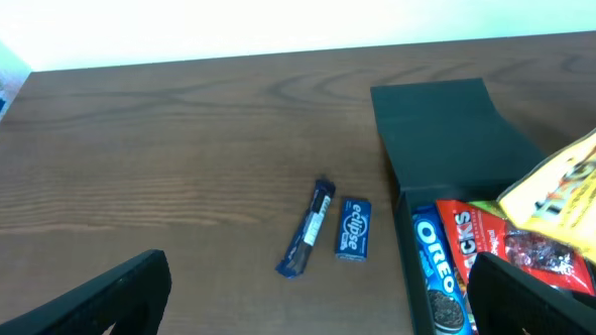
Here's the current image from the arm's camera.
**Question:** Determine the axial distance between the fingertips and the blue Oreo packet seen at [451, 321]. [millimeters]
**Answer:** 165 mm

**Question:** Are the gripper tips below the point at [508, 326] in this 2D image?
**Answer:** No

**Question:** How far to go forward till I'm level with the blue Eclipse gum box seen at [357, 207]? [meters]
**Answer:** 0.300 m

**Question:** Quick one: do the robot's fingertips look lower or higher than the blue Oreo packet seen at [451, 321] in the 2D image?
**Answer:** Higher

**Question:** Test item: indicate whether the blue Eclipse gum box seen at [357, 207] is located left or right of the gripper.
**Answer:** Right

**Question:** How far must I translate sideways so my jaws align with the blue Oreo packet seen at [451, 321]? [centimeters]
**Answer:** Right by 14.7 cm

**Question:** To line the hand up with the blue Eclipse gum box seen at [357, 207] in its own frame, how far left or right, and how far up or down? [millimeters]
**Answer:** Right by 57 mm; down by 192 mm

